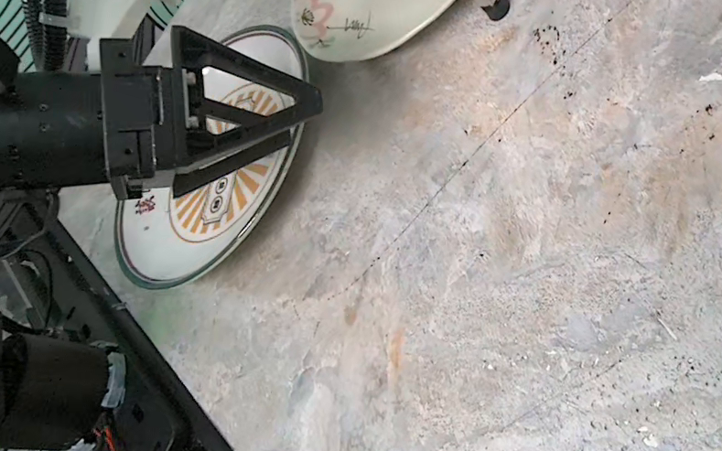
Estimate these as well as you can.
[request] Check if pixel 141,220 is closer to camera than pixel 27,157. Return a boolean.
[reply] False
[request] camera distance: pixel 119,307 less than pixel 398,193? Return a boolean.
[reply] False
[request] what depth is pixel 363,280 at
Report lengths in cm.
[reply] Approximately 38.7 cm.
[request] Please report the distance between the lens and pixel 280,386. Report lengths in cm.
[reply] Approximately 40.7 cm.
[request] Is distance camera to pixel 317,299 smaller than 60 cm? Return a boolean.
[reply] True
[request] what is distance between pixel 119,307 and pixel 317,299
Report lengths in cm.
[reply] Approximately 21.3 cm.
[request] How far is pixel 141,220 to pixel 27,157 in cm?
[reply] Approximately 20.6 cm.
